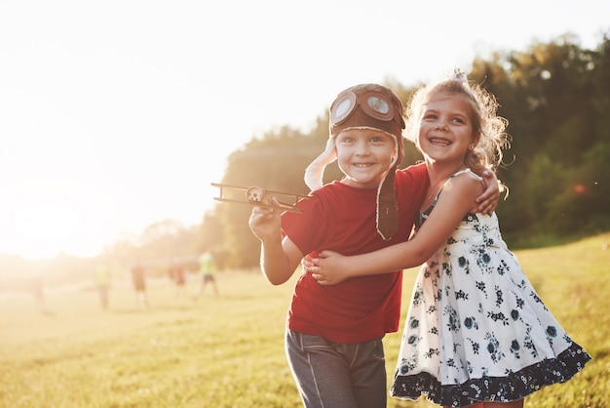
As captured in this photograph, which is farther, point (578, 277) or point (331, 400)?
point (578, 277)

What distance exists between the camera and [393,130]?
2832 millimetres

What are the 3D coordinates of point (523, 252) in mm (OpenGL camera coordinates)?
(11082, -2443, -26984)

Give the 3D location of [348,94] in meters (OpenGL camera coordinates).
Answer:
(0.23, 0.58, -2.84)

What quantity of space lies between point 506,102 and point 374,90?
45.7 meters

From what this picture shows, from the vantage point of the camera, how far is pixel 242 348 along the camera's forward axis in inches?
331

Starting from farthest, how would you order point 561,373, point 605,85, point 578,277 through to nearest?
1. point 605,85
2. point 578,277
3. point 561,373

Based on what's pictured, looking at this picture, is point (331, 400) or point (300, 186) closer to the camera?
point (331, 400)

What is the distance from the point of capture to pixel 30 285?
29188mm

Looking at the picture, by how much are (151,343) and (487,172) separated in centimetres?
875

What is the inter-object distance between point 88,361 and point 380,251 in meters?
7.67

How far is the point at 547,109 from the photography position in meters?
48.2

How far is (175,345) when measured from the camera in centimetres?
959

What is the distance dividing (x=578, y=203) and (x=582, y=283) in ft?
87.3

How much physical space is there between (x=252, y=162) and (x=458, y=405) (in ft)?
157

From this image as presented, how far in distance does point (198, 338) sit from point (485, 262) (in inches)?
325

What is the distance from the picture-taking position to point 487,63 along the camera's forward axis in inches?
1882

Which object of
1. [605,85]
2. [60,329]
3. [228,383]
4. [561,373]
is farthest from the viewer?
[605,85]

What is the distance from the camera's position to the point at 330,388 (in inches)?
106

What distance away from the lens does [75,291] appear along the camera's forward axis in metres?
56.1

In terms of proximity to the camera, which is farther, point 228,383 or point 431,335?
point 228,383

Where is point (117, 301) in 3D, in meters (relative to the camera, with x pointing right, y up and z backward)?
(-10.19, -5.27, -28.94)

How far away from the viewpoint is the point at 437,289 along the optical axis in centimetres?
287
